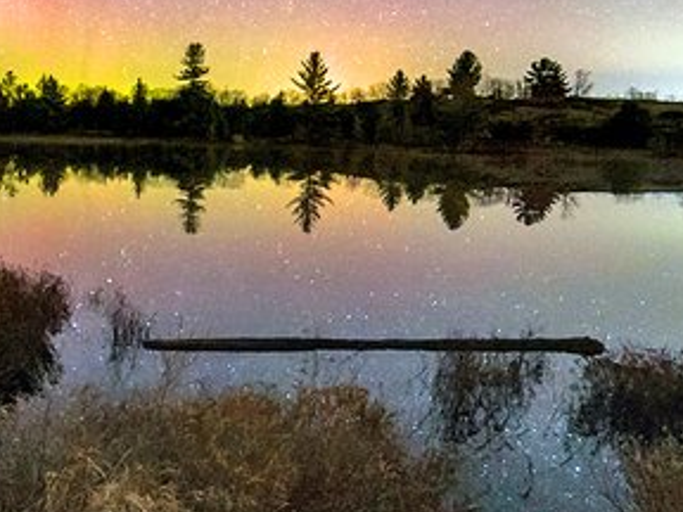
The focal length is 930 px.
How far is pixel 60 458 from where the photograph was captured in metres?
8.74

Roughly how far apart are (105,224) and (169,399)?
30939 mm

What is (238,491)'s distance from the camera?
855 cm

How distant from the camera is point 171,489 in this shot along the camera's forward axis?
8.16m

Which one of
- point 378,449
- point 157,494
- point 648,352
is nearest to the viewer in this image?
point 157,494

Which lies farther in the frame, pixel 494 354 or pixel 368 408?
pixel 494 354

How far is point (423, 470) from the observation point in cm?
1142

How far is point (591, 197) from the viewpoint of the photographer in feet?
219

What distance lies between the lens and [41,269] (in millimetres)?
28172

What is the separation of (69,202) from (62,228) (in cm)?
1134

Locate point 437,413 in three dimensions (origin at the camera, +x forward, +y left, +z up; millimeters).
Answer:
(16013, -1507, -2630)

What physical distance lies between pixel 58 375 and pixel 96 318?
15.1 ft

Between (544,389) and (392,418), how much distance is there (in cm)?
598

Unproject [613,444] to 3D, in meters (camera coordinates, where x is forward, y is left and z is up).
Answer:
(15.56, -4.12, -2.95)

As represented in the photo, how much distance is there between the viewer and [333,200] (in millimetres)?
58907

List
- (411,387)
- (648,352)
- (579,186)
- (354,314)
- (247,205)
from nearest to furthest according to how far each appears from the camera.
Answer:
(411,387), (648,352), (354,314), (247,205), (579,186)

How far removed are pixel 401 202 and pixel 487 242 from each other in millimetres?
17066

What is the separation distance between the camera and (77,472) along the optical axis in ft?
27.2

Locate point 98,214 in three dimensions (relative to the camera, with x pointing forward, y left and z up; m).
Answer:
(44.76, 12.13, 2.05)

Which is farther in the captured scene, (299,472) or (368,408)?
(368,408)

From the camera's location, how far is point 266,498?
28.2 ft

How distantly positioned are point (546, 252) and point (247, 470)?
31902mm

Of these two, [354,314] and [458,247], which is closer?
[354,314]
